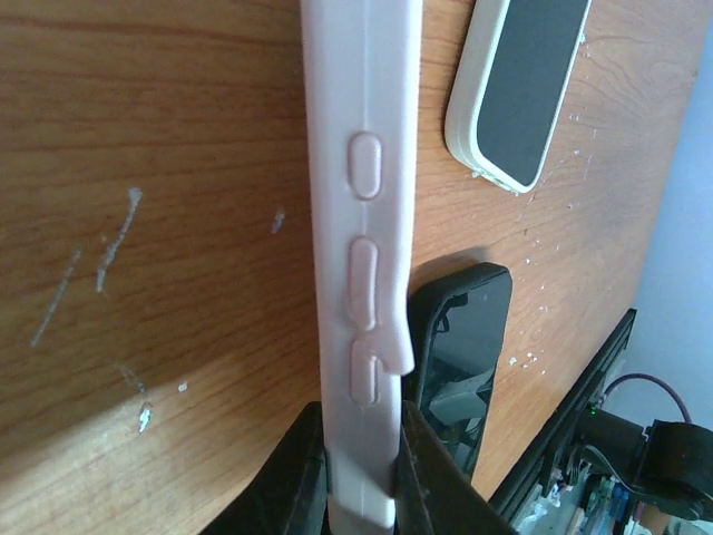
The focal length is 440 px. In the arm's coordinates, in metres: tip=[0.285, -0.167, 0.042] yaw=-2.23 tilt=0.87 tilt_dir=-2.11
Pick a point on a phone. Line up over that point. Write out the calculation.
Phone: pixel (520, 47)
Where the gripper would land: (260, 370)
Offset right in the image: about 0.111 m
Offset up in the image: about 0.087 m
Image right, in the arm's axes = (cos(yaw), sin(yaw)) = (cos(-2.23), sin(-2.23)) = (-0.612, -0.790)
Image up, in the arm's axes = (-sin(yaw), cos(yaw)) = (0.790, -0.612)
Move = offset right * image right + offset up * image up = 0.111 * (-0.612, -0.790) + 0.087 * (0.790, -0.612) = (0.001, -0.141) m
New position = tip + move = (0.285, -0.167) + (0.001, -0.141) = (0.286, -0.308) m
Length of the move = sqrt(0.001^2 + (-0.141)^2) = 0.141 m
Lined up before moving (within 0.02 m)? 0.141 >= 0.02, so no
